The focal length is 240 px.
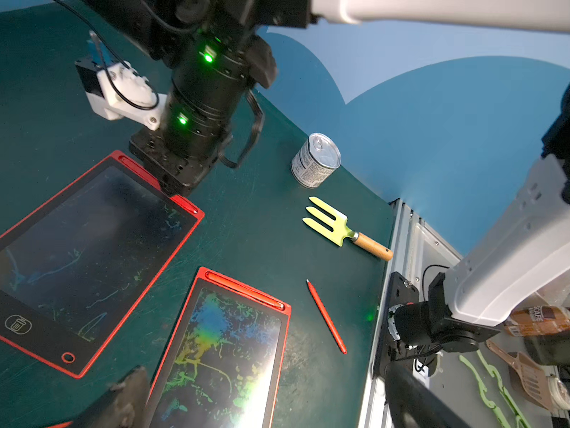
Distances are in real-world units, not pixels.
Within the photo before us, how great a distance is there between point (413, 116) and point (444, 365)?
0.443m

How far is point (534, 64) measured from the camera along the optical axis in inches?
16.46

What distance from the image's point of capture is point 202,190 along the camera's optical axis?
351mm

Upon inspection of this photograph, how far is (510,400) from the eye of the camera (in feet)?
1.601

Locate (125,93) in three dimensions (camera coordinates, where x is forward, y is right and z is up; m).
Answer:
(0.222, -0.152, 0.106)

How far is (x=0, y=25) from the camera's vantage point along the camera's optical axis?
0.309m

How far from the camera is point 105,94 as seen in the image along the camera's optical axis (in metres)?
0.216

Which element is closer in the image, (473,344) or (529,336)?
(473,344)

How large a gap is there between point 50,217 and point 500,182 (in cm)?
75.8

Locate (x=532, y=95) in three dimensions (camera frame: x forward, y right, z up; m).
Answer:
(0.440, 0.404, 0.182)

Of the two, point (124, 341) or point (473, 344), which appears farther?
point (473, 344)

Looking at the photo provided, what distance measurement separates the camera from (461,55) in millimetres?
436

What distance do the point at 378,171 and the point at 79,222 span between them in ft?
1.869

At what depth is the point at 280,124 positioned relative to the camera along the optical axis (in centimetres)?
51.1

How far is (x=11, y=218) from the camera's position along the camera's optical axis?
0.226 metres

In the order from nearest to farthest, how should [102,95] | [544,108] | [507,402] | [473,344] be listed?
[102,95] < [473,344] < [544,108] < [507,402]

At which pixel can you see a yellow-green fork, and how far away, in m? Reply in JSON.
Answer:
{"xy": [336, 225], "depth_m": 0.455}

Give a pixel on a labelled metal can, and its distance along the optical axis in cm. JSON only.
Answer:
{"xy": [316, 159], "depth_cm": 42.3}

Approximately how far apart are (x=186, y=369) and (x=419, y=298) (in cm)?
44.2
